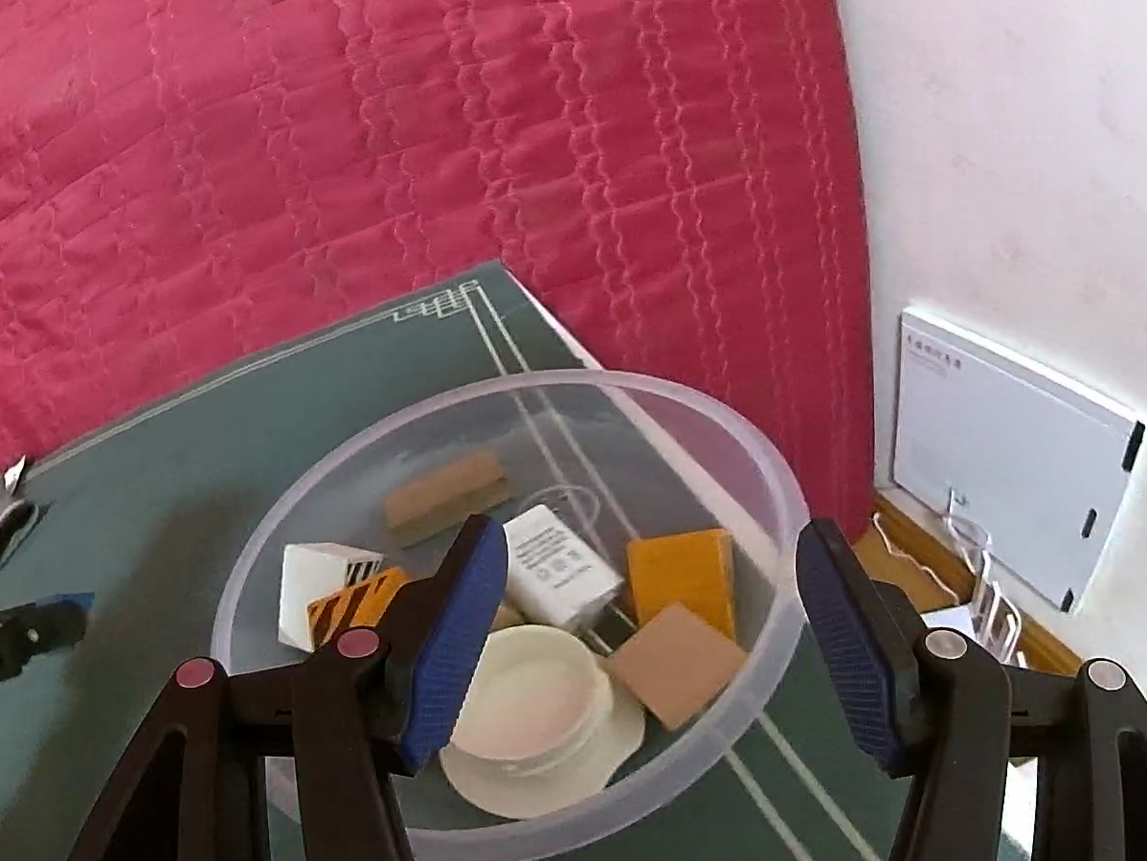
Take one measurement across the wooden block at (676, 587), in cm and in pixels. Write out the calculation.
True size ≈ 3.2 cm
Edges: (631, 589), (733, 585)
Size in pixels = √((733 − 631)² + (589 − 585)²) = 102 px
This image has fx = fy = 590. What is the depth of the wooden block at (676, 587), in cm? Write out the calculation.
Distance = focal length × true size / size in pixels = 590 × 3.2 / 102 = 18.5 cm
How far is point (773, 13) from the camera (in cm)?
61.1
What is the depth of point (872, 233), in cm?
80.1
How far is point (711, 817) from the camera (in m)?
0.13
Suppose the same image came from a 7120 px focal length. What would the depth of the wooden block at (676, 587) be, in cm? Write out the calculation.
Distance = focal length × true size / size in pixels = 7120 × 3.2 / 102 = 223.4 cm
